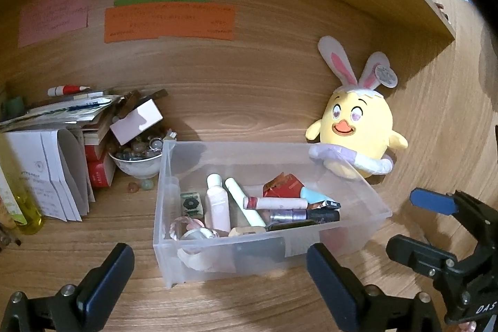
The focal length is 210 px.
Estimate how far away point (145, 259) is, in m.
0.21
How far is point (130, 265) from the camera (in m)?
0.10
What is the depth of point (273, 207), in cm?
25.4
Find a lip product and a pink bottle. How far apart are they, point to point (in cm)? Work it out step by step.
Lip product: at (252, 202), depth ≈ 25.2 cm
Pink bottle: at (216, 196), depth ≈ 27.6 cm
Offset across the image ≈ 4.4 cm
Depth offset = 27.6 − 25.2 = 2.4 cm
Straight-line distance = √(offset across the image² + depth offset²) = √(4.4² + 2.4²) = 5.0 cm
